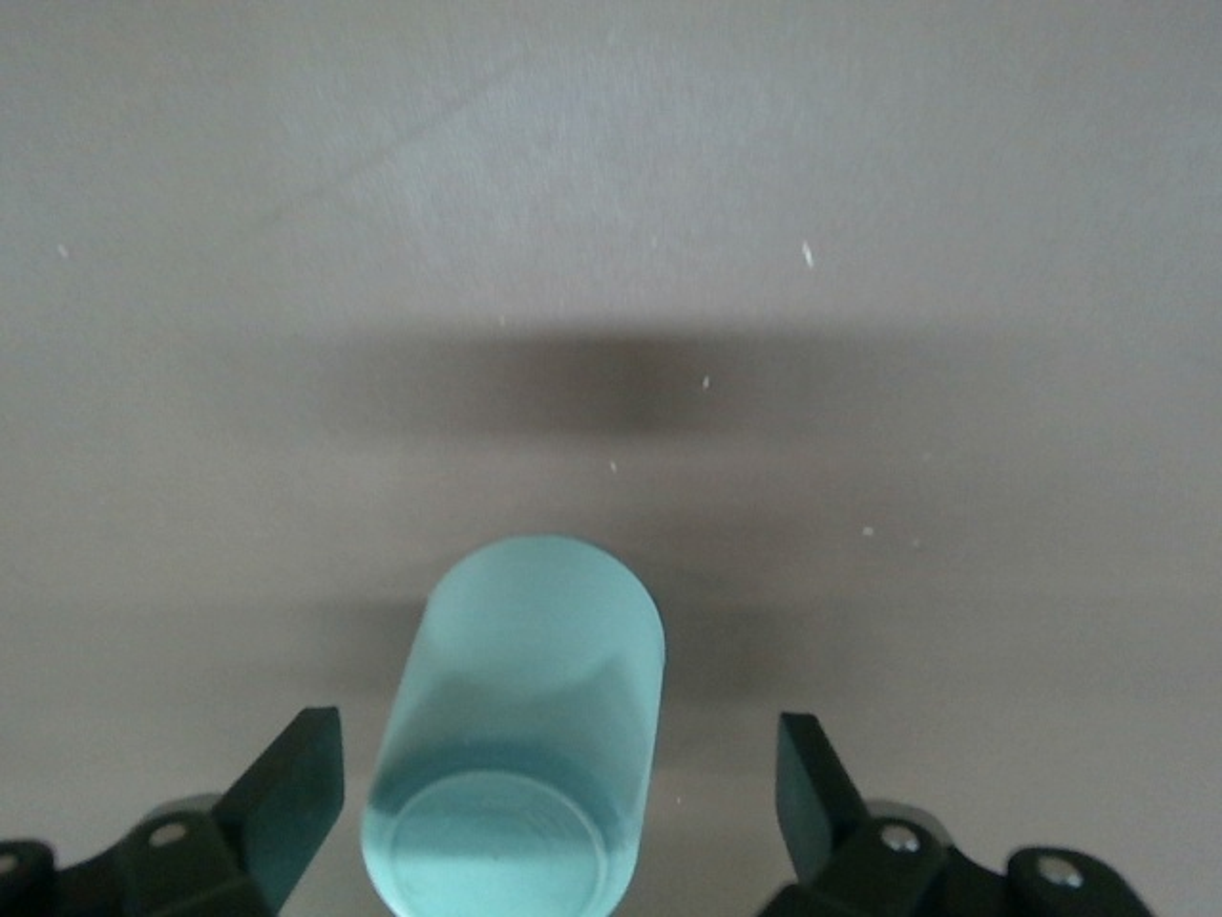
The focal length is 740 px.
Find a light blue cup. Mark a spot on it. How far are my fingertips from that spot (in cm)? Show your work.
Where the fingertips would meet: pixel (567, 730), depth ≈ 16.4 cm
Light blue cup: pixel (516, 759), depth ≈ 13.5 cm
Forward = object depth - fingertip depth = 13.5 - 16.4 = -2.9 cm
Right of the fingertips ≈ -0.7 cm
Down from the fingertips ≈ -0.5 cm
Total distance = √(forward² + right² + down²) = √((-2.9)² + (-0.7)² + (-0.5)²) = 3.0 cm
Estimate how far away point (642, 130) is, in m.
0.186
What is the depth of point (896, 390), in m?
0.202
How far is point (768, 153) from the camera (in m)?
0.187
